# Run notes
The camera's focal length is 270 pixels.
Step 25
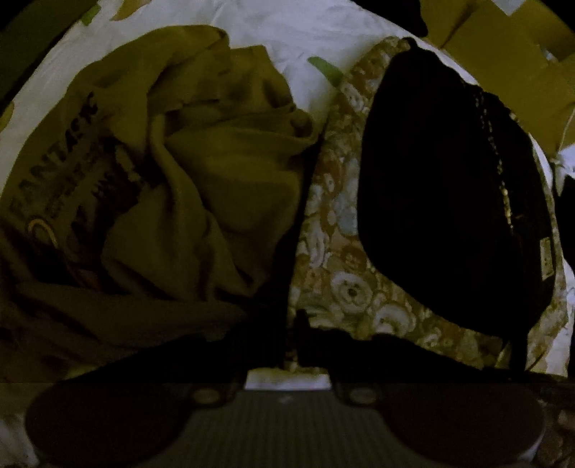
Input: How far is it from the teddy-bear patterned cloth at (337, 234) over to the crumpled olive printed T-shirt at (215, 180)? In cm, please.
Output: 10.0 cm.
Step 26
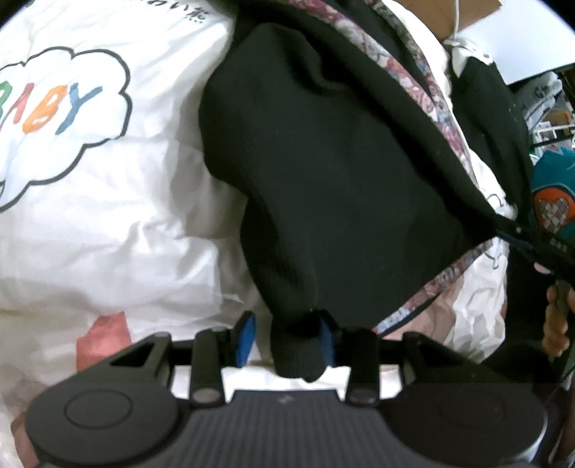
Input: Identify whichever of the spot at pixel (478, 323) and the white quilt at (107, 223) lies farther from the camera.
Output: The spot at pixel (478, 323).
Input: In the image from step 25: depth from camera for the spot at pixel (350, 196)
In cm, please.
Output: 21.3 cm.
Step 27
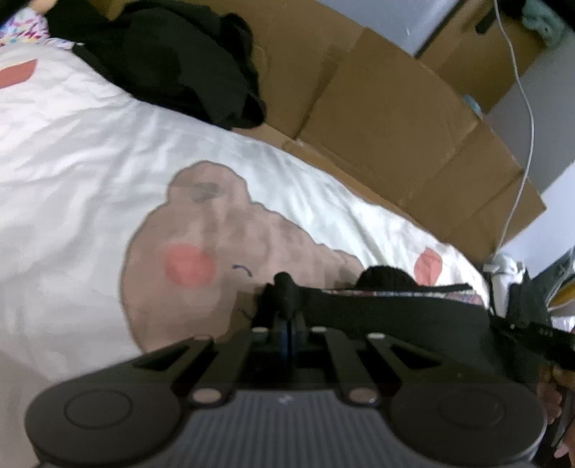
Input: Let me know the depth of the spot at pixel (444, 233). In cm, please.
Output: 42.7 cm.
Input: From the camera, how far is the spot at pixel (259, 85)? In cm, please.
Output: 34.3 cm.
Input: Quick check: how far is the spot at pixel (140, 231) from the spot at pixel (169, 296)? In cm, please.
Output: 5.3 cm.
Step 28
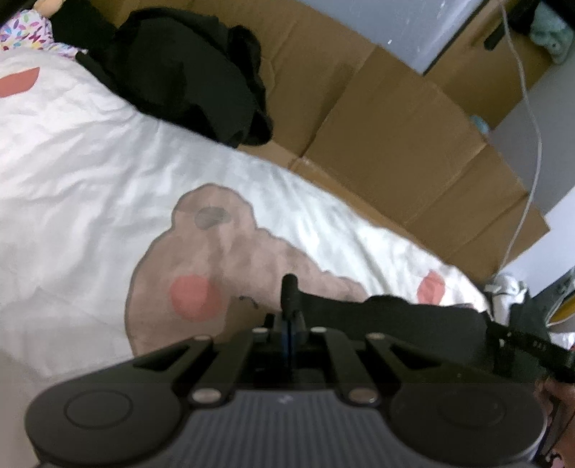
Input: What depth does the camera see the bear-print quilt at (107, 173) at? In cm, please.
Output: 18.1 cm.
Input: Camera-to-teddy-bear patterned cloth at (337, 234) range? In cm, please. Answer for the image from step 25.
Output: 20.1 cm.
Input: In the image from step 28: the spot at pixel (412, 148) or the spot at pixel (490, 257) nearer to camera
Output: The spot at pixel (412, 148).
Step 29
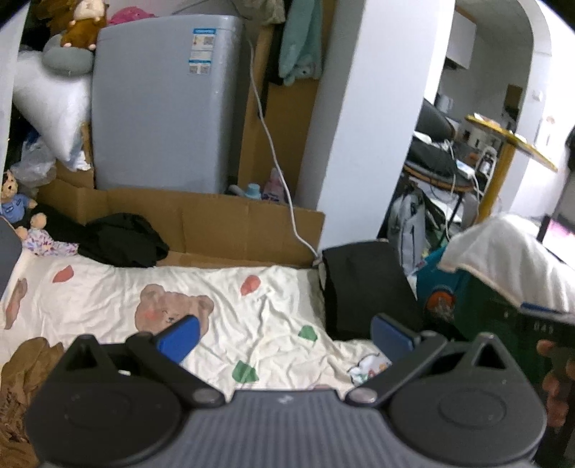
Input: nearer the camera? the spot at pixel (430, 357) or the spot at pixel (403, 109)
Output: The spot at pixel (430, 357).
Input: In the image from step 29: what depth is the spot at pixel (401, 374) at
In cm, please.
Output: 6.8 cm.
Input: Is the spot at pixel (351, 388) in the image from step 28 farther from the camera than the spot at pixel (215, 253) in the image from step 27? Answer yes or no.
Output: No.
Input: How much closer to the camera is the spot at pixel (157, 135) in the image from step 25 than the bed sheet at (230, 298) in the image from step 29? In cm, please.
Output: 57.7 cm.
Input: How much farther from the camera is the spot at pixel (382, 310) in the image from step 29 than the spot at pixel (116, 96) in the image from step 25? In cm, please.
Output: 56.1 cm.
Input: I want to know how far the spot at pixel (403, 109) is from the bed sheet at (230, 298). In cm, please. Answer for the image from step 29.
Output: 71.5 cm.
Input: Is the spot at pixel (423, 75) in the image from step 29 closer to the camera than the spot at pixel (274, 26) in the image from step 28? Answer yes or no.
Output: No.
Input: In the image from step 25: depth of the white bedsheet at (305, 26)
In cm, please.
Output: 26.7 cm.
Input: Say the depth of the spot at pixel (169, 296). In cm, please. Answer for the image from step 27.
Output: 15.6 cm.
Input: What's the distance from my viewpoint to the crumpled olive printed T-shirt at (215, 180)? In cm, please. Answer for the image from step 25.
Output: 15.4 cm.
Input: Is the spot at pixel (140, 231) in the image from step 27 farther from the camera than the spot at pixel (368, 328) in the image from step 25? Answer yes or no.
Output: No.
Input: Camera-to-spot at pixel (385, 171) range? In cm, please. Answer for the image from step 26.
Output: 23.5 cm.
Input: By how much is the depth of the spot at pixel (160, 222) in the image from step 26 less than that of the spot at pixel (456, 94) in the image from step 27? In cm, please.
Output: 9.9 cm.
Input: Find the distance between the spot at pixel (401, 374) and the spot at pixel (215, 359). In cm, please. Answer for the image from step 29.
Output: 57.0 cm.
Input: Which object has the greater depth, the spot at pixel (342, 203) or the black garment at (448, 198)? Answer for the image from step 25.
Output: The black garment at (448, 198).
